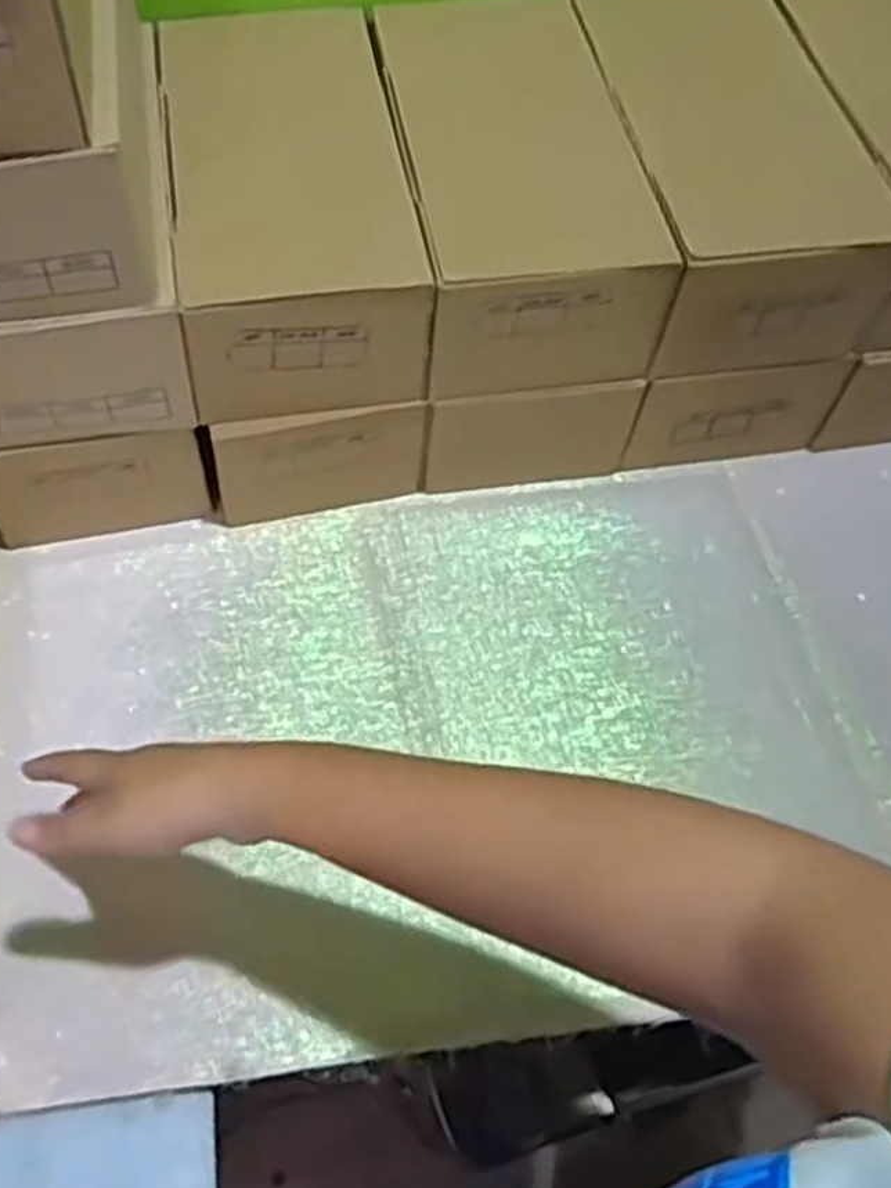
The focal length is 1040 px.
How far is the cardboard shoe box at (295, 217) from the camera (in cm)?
66.5
